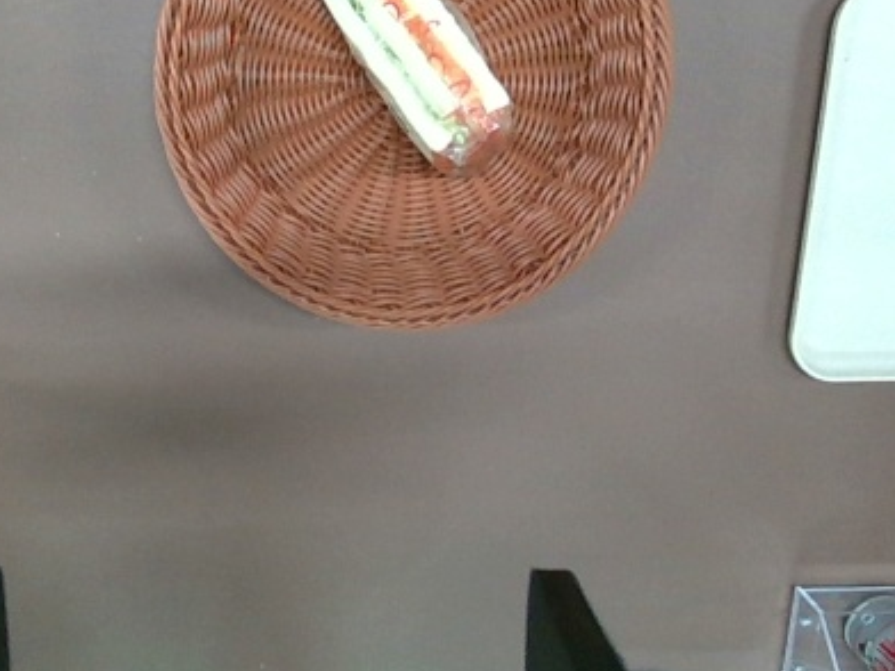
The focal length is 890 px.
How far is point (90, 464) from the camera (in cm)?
62.0
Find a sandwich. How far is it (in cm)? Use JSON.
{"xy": [414, 49], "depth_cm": 45.2}
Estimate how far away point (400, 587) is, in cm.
65.1
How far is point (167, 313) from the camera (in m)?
0.591
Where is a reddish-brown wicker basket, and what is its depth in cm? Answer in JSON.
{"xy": [268, 151], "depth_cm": 55.2}
